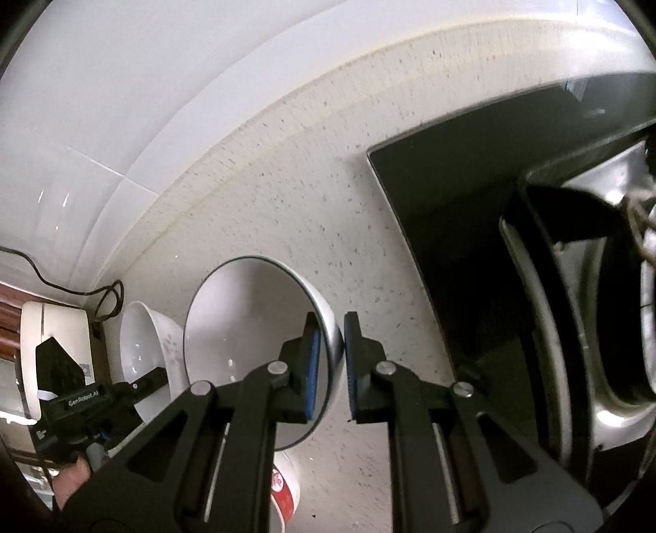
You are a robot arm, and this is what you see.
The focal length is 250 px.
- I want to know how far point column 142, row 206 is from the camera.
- 0.239 metres
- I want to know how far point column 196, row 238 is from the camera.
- 0.249 metres
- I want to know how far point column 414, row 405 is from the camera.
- 0.060 metres
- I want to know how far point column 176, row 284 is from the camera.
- 0.250 metres
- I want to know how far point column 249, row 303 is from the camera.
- 0.153 metres
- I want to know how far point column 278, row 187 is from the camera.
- 0.214 metres
